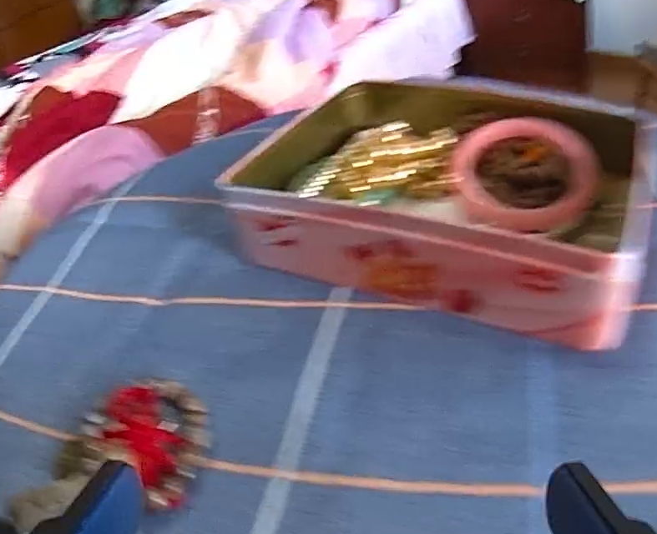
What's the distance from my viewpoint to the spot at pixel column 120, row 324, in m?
0.26 metres or so.

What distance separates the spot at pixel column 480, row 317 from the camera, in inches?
Its depth is about 8 inches.

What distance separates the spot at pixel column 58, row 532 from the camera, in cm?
Estimated at 7 centimetres.

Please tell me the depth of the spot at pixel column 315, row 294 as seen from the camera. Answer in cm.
25 centimetres or so.

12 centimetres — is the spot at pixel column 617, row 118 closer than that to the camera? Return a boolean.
false

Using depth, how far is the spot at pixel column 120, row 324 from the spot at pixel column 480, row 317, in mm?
Close to 183 millimetres.

